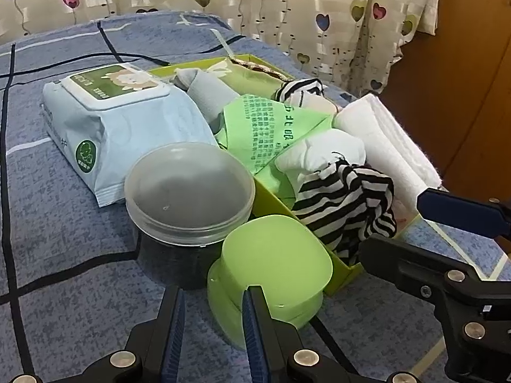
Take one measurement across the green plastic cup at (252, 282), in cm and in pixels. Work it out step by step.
Physical size ≈ 6.4 cm
Edges: (207, 299), (329, 255)
Size in the image = √((329 - 207)² + (299 - 255)²) = 130 px
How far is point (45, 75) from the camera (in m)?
0.380
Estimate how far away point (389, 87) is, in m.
0.896
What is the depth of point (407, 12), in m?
0.658
